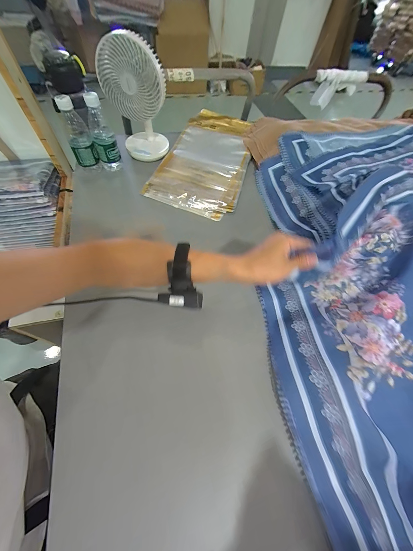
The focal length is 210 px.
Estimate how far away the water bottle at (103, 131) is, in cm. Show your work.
Opposite edges: (85, 92), (116, 170)
True span ≈ 23.3 cm
Span in the image = sqrt((116 - 85)^2 + (170 - 92)^2) = 84 px
Depth = focal length * true span / span in the image = 210 * 23.3 / 84 = 58.2 cm
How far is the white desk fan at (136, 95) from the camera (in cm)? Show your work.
Opposite edges: (109, 31), (163, 157)
True span ≈ 37.6 cm
Span in the image = sqrt((163 - 109)^2 + (157 - 31)^2) = 137 px
Depth = focal length * true span / span in the image = 210 * 37.6 / 137 = 57.6 cm
